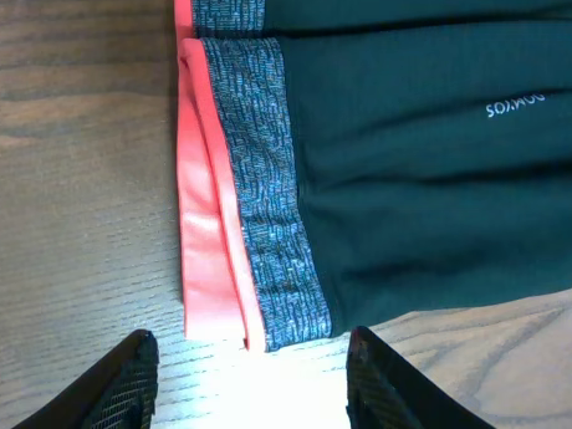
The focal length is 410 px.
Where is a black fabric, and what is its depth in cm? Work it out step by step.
Position in the image: (468, 200)
Opposite edges: (457, 23), (481, 305)
Size in pixels = √((481 − 457)² + (305 − 23)²) = 283 px
True size ≈ 16.1 cm
Depth = focal length × true size / size in pixels = 410 × 16.1 / 283 = 23.3 cm
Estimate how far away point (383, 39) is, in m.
0.221
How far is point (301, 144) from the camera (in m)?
0.214
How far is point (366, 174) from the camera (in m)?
0.228
